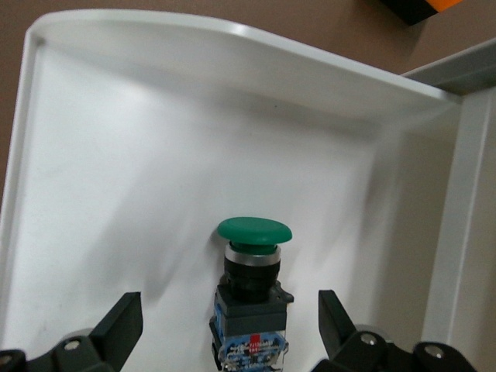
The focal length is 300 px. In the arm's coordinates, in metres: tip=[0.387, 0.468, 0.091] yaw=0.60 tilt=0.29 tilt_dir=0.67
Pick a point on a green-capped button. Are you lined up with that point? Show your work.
Green-capped button: pixel (253, 291)
Spot straight below the gripper: (230, 296)
Error right in the picture ~ 0.010 m
Error up in the picture ~ 0.005 m
Picture right, in the arm's axes = (cos(yaw), sin(yaw)) = (cos(0.60), sin(0.60)) = (0.825, 0.565)
Picture up, in the arm's axes = (-sin(yaw), cos(yaw)) = (-0.565, 0.825)
Move = error right * picture right + error up * picture up = 0.010 * (0.825, 0.565) + 0.005 * (-0.565, 0.825) = (0.005, 0.010) m
Goal = tip + move = (0.387, 0.468) + (0.005, 0.010) = (0.392, 0.478) m
Length of the move = sqrt(0.005**2 + 0.010**2) = 0.011 m
Lined up (within 0.02 m)? 0.011 < 0.02, so yes
